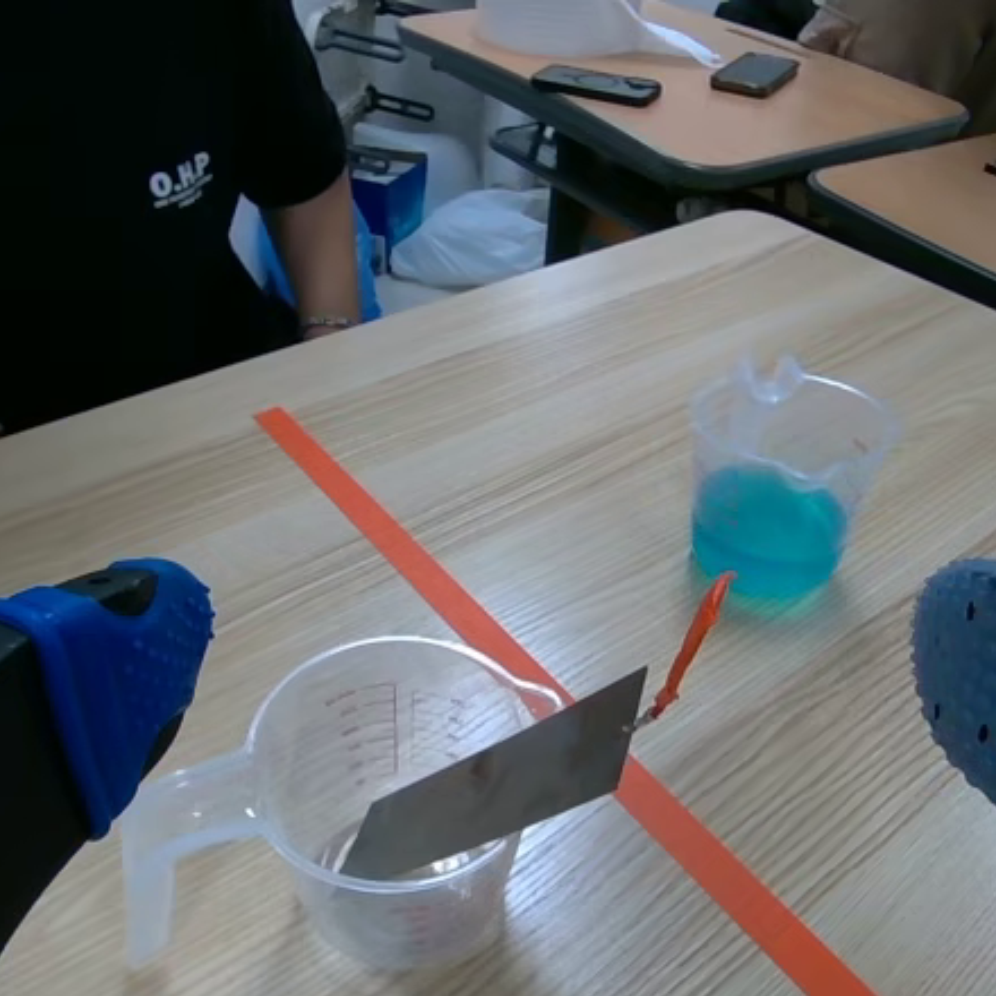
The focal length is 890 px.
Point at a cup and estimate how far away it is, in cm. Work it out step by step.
Location: (376, 714)
Edge pixels: (340, 949), (342, 645)
Span in the image = √((342 - 340)² + (949 - 645)²) = 304 px
Physical span ≈ 10.3 cm
Distance = focal length · physical span / span in the image = 890 · 10.3 / 304 = 30.2 cm
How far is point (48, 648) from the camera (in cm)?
8.2
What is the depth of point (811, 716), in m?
0.401
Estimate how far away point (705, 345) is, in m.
0.644
